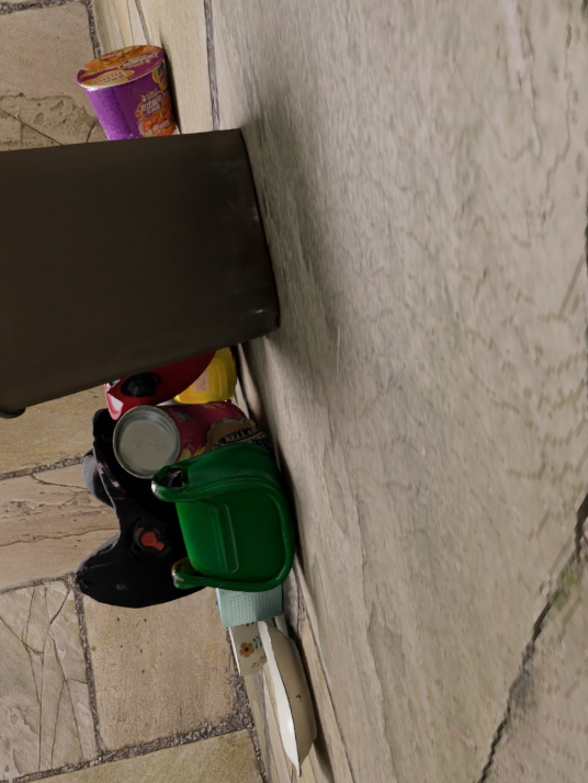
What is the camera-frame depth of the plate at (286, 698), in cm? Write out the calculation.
Opposite edges: (263, 621), (299, 775)
True size across the line of sight: about 17.8 cm
Size in pixels = sqrt((299 - 263)^2 + (775 - 621)^2) = 158 px
Focal length: about 1010 px
Distance from the camera = focal length * true size / size in pixels = 1010 * 17.8 / 158 = 113.8 cm
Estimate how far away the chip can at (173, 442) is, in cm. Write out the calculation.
Opposite edges: (115, 456), (234, 403)
True size across the line of sight: about 13.3 cm
Size in pixels = sqrt((234 - 115)^2 + (456 - 403)^2) = 130 px
Distance from the camera = focal length * true size / size in pixels = 1010 * 13.3 / 130 = 103.3 cm
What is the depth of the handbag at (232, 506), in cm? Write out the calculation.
Opposite edges: (237, 442), (237, 591)
True size across the line of sight: about 13.5 cm
Size in pixels = 591 - 442 = 149 px
Distance from the camera = focal length * true size / size in pixels = 1010 * 13.5 / 149 = 91.5 cm
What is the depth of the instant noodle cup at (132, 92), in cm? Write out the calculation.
Opposite edges: (120, 48), (133, 138)
True size across the line of sight: about 11.0 cm
Size in pixels = sqrt((133 - 120)^2 + (138 - 48)^2) = 91 px
Distance from the camera = focal length * true size / size in pixels = 1010 * 11.0 / 91 = 122.1 cm
